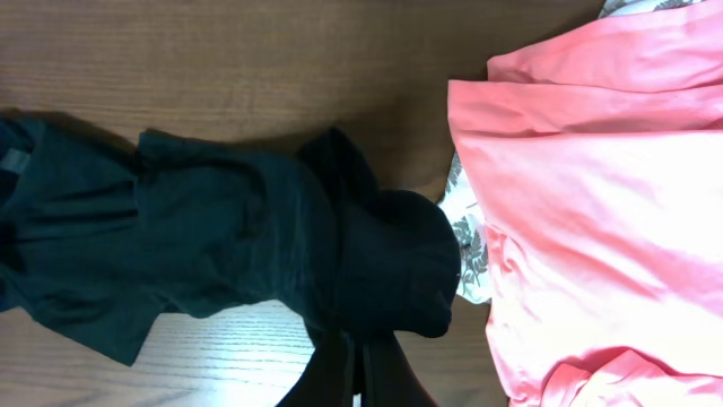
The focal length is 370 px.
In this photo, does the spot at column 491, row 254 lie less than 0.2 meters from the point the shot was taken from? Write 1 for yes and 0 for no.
0
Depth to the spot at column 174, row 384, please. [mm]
346 millimeters
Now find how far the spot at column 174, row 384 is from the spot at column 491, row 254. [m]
0.322 meters
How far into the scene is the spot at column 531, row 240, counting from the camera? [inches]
12.5 inches
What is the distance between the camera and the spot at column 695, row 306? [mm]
298 millimeters
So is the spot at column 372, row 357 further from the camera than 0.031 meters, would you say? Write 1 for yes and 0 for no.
1
